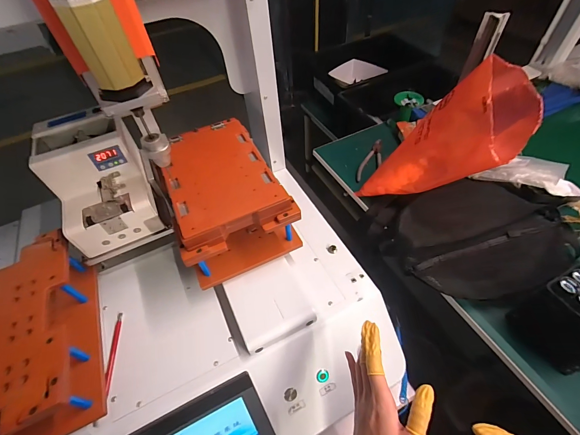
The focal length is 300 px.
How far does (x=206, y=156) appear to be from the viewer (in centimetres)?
52.6

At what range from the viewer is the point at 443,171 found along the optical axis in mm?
496

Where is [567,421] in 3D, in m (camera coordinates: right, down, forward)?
(0.357, 0.263, 0.386)

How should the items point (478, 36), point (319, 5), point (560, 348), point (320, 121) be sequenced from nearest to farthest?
point (560, 348)
point (478, 36)
point (320, 121)
point (319, 5)

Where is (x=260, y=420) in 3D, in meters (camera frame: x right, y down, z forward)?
(-0.046, 0.317, 0.468)

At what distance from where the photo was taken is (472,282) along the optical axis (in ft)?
1.680

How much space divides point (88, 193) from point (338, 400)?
537 mm

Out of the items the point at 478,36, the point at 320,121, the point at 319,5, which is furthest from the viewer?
the point at 319,5

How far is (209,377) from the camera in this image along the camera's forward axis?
0.462 metres

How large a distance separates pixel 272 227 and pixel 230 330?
19.0 centimetres

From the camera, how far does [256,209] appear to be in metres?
0.445

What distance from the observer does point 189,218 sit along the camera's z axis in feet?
1.441

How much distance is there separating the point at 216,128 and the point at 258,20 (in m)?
0.196

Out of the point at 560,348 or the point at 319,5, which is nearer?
the point at 560,348

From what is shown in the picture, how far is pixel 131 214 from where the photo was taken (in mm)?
471

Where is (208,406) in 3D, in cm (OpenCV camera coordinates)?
(-12.3, 28.6, 45.2)

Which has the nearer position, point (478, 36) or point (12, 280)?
point (12, 280)

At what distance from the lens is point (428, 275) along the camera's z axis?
0.519 meters

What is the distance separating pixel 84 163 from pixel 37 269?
0.172m

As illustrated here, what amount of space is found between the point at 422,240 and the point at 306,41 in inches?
62.33

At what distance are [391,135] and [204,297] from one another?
582 mm

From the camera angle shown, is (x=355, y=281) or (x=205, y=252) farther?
(x=355, y=281)

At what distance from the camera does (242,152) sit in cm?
52.5
